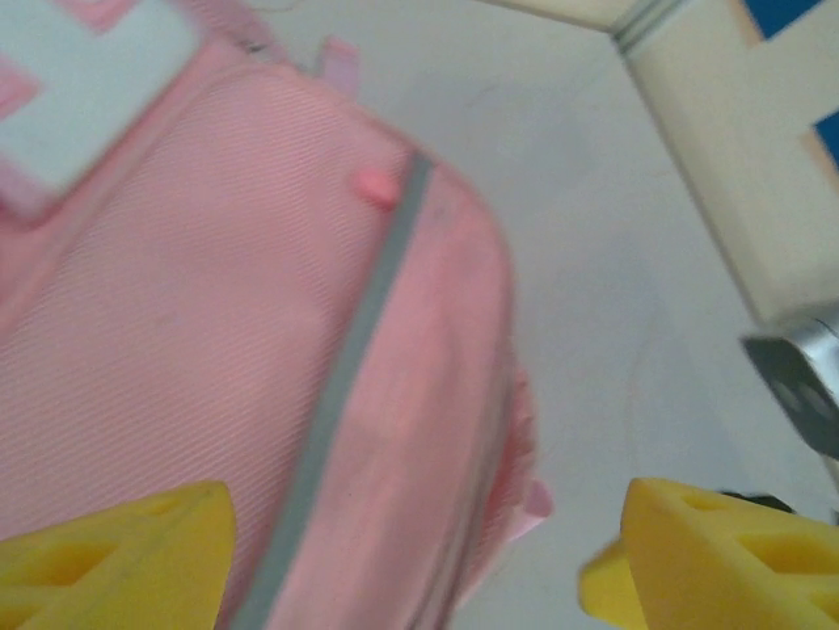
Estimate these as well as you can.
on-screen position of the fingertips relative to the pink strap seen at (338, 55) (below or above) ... below
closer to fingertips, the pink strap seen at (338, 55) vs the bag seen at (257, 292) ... the bag
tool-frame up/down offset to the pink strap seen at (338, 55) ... up: 8.0 cm
